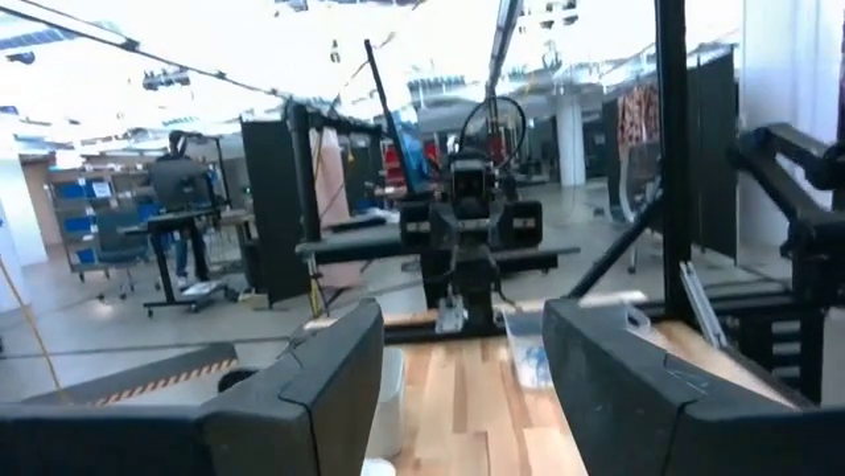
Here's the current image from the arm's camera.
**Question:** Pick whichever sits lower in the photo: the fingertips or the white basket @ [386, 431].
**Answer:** the white basket @ [386, 431]

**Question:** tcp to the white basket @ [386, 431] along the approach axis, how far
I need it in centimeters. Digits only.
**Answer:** 29.7

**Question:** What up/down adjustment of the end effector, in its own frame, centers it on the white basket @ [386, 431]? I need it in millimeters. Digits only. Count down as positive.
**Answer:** 323

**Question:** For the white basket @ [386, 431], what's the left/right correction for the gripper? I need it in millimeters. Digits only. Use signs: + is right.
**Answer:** -58

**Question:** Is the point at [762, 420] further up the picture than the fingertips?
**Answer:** no

